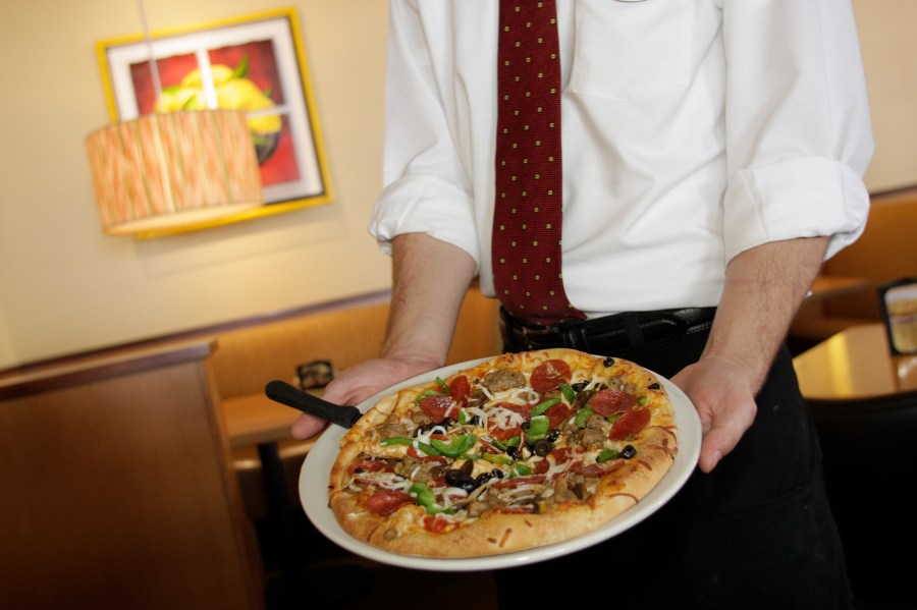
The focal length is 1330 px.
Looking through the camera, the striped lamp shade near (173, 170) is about 3.2 m away.
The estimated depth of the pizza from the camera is 1.3 m.
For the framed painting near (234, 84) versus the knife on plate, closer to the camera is the knife on plate.
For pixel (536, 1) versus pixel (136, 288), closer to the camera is pixel (536, 1).
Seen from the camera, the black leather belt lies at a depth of 1.4 m.
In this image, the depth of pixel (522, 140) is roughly 1.4 m.
